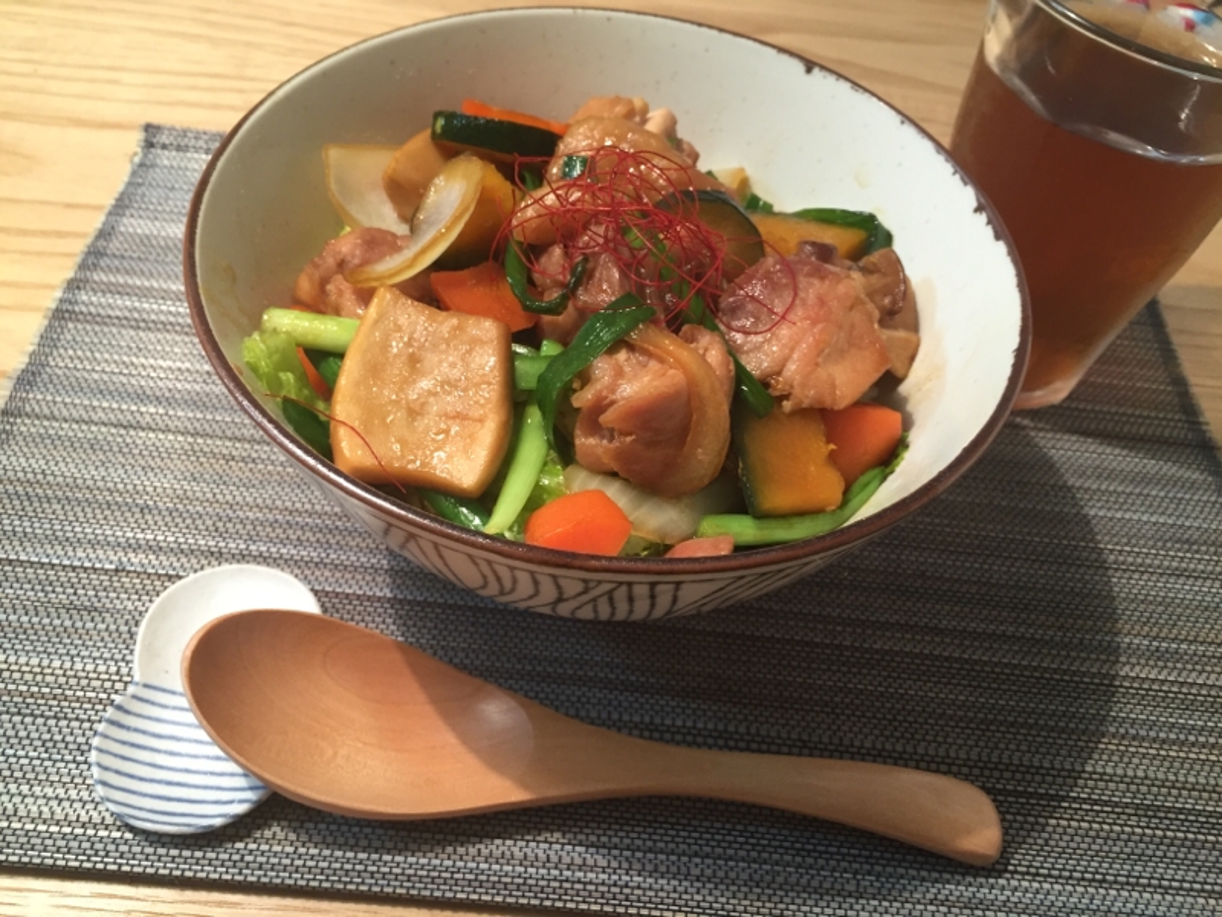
The camera depth at the green vegetable at (801, 523) is 23.1 centimeters.
Relative to the camera, the stir-fry dish sits at a depth of 22.6 centimeters.
Of the spot at (1143, 457) and the red chili thread at (636, 211), the more distant from the viewpoint is the spot at (1143, 457).
The green vegetable at (801, 523) and the blue and white striped chopstick rest at (162, 719) sit about 14.5 centimeters from each other.
From the lens, the blue and white striped chopstick rest at (162, 719) is about 22.4 centimeters away.
